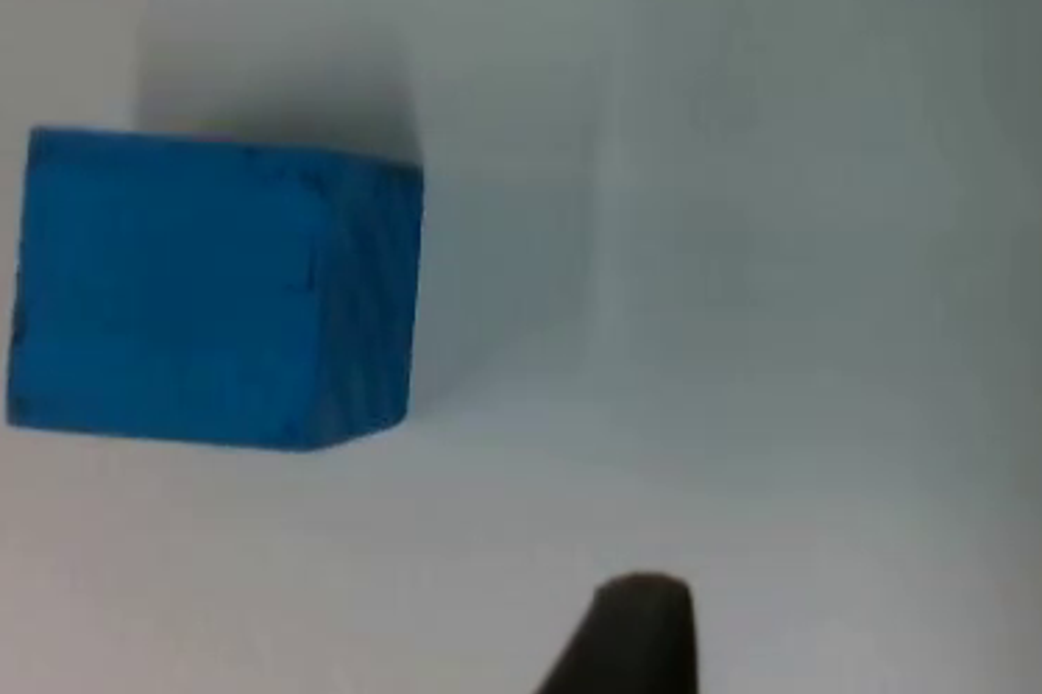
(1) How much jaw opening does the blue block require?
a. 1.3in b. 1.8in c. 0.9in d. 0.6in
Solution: b
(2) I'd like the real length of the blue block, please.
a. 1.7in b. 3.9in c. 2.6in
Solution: c
